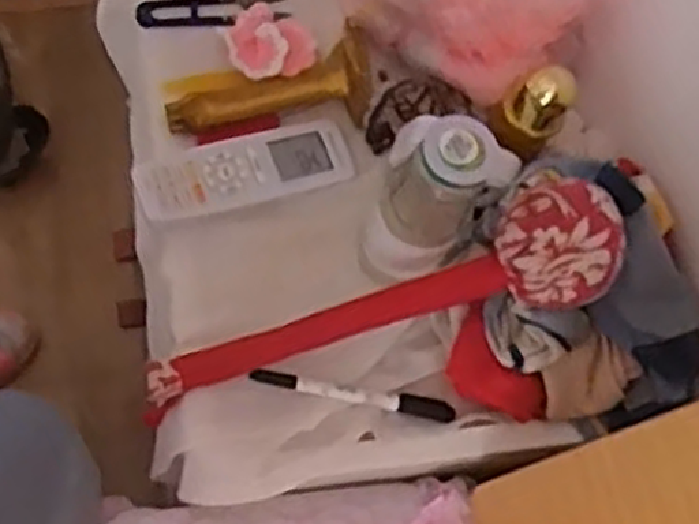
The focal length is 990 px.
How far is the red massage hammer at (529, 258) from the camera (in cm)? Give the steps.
Edge pixels: (152, 425), (615, 202)
Actual size across the view ≈ 33.0 cm
Size in the image = √((615 - 152)² + (425 - 202)²) = 514 px
Distance = focal length × actual size / size in the image = 990 × 33.0 / 514 = 63.6 cm
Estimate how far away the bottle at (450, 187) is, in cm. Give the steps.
Edge pixels: (482, 122), (366, 271)
Actual size across the view ≈ 12.0 cm
Size in the image = √((482 - 366)² + (271 - 122)²) = 189 px
Distance = focal length × actual size / size in the image = 990 × 12.0 / 189 = 62.9 cm
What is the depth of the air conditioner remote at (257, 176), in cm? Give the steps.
Edge pixels: (137, 195), (347, 147)
Actual size across the view ≈ 15.5 cm
Size in the image = √((347 - 137)² + (195 - 147)²) = 215 px
Distance = focal length × actual size / size in the image = 990 × 15.5 / 215 = 71.4 cm
